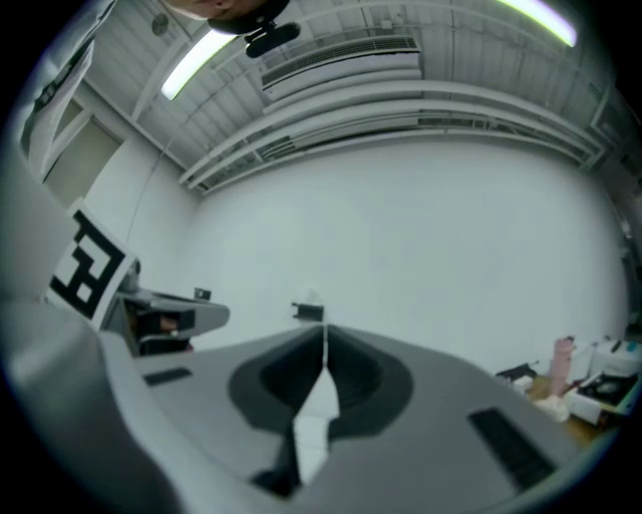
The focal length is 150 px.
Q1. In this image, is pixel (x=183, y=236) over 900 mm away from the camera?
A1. yes

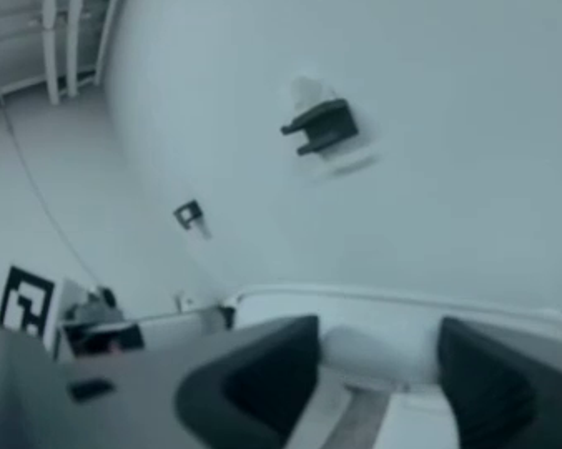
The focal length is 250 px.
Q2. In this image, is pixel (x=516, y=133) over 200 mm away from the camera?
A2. yes

